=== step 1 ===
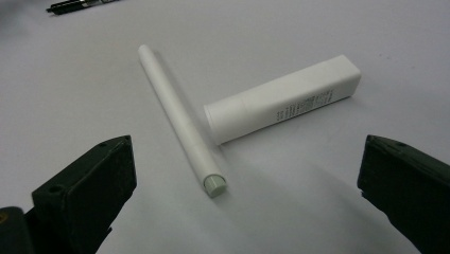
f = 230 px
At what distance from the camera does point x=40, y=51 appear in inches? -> Approximately 10 inches.
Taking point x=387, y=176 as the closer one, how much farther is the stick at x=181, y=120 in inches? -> By about 3 inches.
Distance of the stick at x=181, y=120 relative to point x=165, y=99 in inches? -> My estimate is 1 inch.
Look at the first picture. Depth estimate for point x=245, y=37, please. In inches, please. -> Roughly 8 inches.
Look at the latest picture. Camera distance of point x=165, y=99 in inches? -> Roughly 6 inches from the viewpoint.
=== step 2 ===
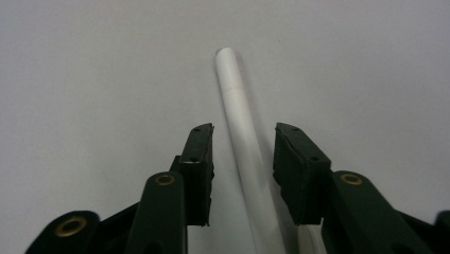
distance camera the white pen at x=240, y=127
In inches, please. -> Looks like 5 inches.
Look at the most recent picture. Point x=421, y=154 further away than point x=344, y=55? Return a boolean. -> false
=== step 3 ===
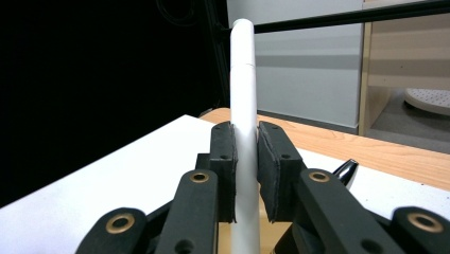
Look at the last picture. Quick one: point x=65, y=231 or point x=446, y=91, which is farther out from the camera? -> That would be point x=446, y=91.
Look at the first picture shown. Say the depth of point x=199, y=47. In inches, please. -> Depth: 8 inches.
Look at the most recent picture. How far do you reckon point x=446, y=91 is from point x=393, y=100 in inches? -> Best guess: 12 inches.
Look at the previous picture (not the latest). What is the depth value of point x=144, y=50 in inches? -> 6 inches.
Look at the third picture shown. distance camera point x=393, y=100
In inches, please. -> Looks like 65 inches.
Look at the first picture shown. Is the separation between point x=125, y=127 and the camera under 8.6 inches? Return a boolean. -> true
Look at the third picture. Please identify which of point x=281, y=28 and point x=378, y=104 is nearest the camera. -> point x=281, y=28
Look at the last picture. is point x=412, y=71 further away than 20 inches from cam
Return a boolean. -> true
